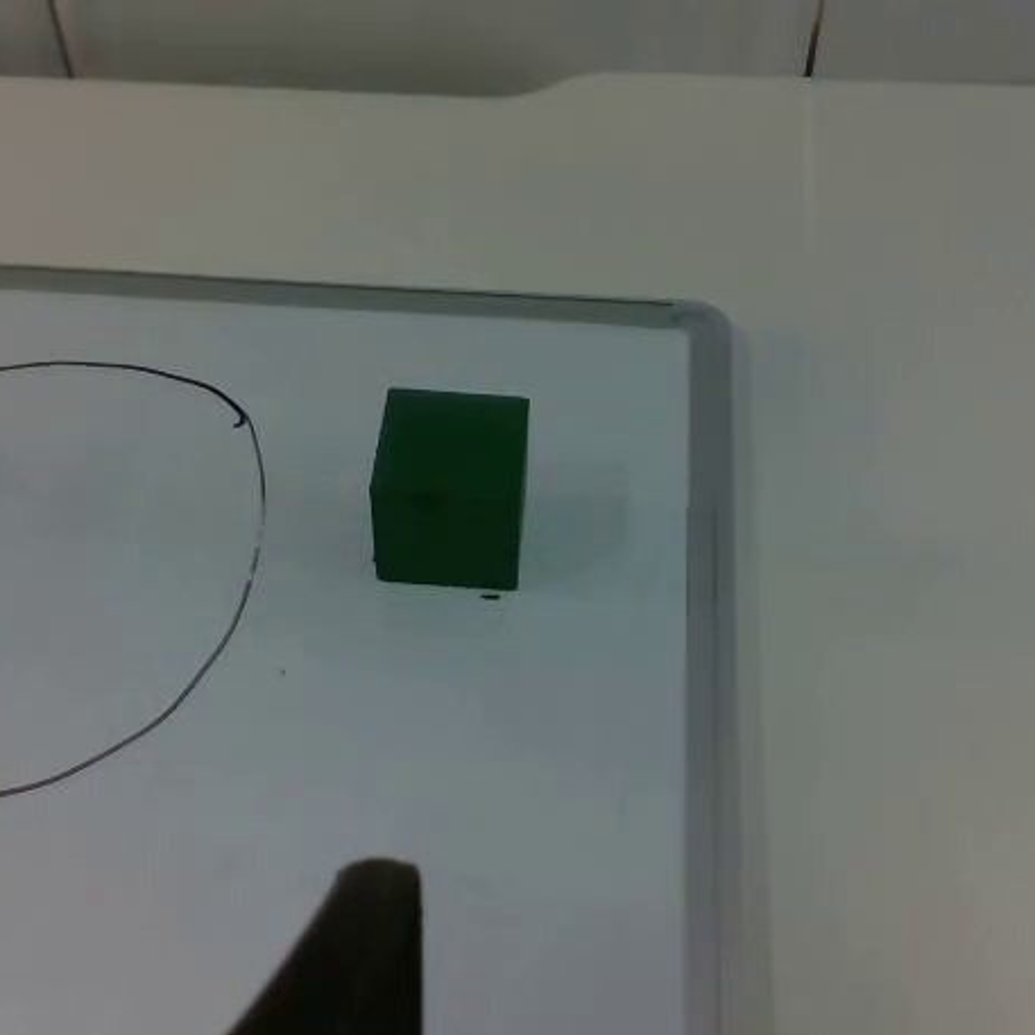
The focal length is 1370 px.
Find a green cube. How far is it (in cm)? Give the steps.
Location: (451, 485)
Edge pixels: (440, 585), (455, 393)
Apparent span = sqrt((455 - 440)^2 + (585 - 393)^2) = 193 px
Physical span: about 6.7 cm
Distance = focal length * physical span / apparent span = 1370 * 6.7 / 193 = 47.6 cm
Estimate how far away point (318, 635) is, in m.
0.48
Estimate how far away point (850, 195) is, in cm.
65.3
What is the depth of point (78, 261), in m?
0.62
